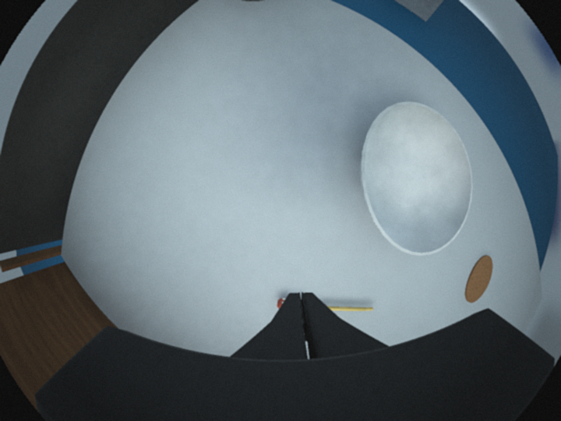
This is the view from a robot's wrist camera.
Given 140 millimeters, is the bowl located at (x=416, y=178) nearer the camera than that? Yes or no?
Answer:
no
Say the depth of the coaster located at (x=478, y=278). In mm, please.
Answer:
Somewhere near 205 millimeters.
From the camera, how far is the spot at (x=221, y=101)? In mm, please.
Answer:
Looks like 202 millimeters.
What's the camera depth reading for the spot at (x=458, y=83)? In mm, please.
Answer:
Estimated at 968 millimeters.
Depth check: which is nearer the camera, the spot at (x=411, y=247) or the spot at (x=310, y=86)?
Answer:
The spot at (x=411, y=247) is nearer.
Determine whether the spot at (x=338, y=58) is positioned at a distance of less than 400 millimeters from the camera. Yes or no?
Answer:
yes
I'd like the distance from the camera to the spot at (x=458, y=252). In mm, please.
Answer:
Its depth is about 207 millimeters.
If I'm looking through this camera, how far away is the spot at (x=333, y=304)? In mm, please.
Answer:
Depth: 215 millimeters.
